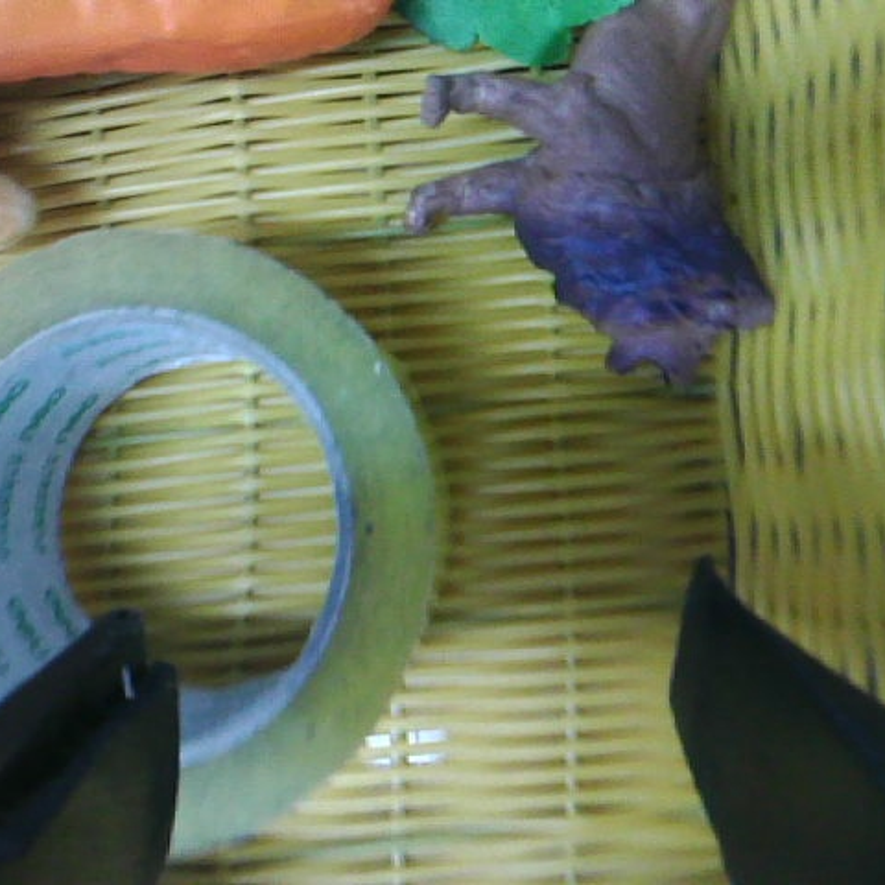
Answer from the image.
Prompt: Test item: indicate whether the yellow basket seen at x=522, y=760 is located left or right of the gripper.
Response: Right, as far as I can tell.

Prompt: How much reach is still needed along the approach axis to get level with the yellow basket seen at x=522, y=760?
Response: About 67 millimeters, forward only.

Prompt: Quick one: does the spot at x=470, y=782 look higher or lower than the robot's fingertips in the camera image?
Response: The spot at x=470, y=782 is lower in the camera image.

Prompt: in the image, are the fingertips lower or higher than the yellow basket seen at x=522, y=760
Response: In the image, the fingertips appear higher than the yellow basket seen at x=522, y=760.

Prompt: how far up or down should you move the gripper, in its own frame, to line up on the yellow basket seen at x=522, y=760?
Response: Move 72 millimeters down.

